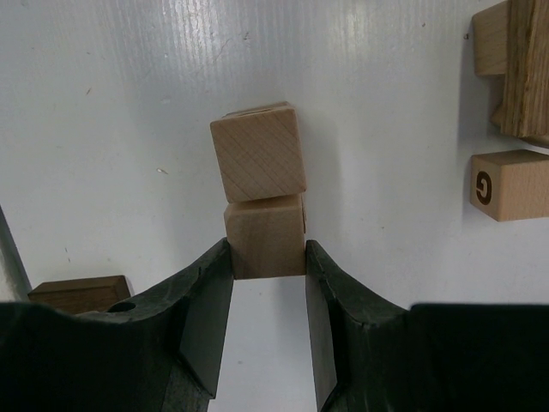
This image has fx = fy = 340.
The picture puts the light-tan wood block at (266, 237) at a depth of 5 inches.
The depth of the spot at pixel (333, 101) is 7 inches.
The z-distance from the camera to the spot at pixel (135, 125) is 8 inches.
